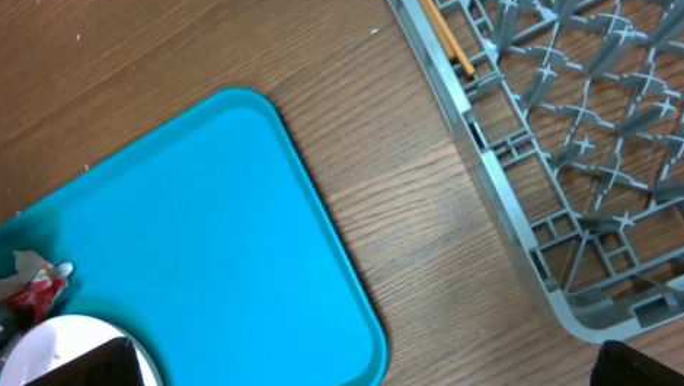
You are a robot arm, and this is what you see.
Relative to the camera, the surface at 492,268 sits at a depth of 38.9 cm.
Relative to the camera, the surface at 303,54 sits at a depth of 44.2 cm.
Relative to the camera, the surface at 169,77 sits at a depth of 47.8 cm.
